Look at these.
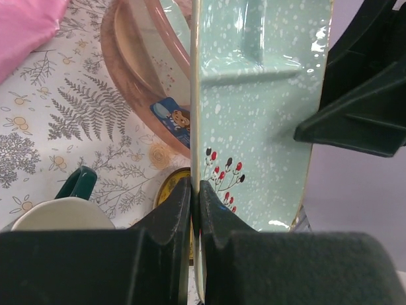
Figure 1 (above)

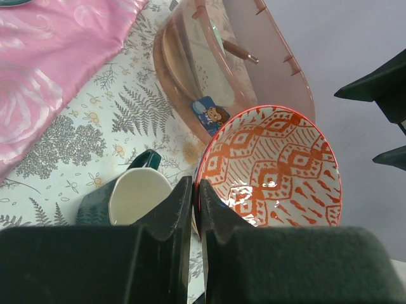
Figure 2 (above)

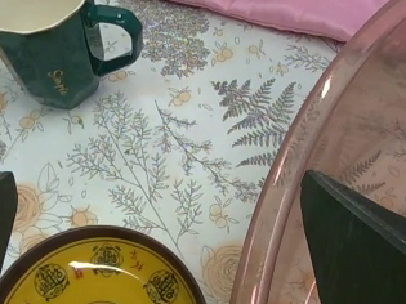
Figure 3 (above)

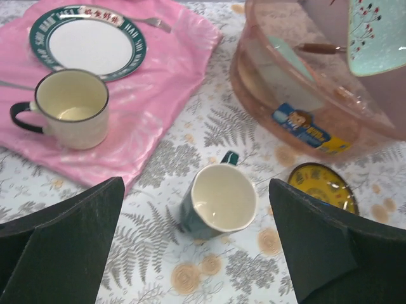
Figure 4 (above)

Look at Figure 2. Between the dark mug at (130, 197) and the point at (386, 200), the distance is 0.689m.
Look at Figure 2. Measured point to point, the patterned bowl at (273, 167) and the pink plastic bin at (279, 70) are 0.540m apart.
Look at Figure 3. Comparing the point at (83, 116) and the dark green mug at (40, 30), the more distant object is the point at (83, 116).
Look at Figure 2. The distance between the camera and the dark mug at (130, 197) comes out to 0.263m.
